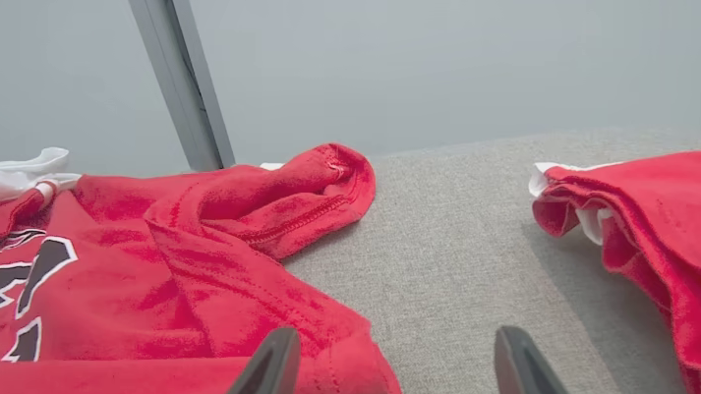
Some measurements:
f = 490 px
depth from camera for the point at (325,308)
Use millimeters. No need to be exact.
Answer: 173 mm
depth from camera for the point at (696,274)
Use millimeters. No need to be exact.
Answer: 138 mm
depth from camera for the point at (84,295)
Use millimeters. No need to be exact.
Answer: 207 mm
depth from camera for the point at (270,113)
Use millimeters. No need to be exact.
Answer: 682 mm
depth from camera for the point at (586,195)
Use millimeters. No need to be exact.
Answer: 189 mm
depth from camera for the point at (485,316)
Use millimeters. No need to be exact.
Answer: 200 mm
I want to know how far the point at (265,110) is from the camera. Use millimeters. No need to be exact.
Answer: 680 mm
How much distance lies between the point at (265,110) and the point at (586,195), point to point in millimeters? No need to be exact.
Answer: 542 mm
